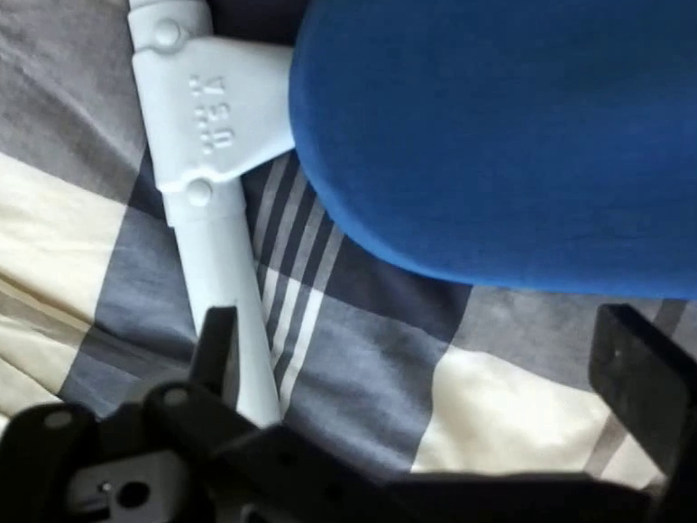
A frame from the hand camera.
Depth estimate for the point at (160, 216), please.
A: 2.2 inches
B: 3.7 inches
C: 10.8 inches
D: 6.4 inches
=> C: 10.8 inches
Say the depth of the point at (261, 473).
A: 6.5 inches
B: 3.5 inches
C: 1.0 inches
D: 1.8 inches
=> B: 3.5 inches
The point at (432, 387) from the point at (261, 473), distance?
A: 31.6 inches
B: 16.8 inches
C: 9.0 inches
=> C: 9.0 inches
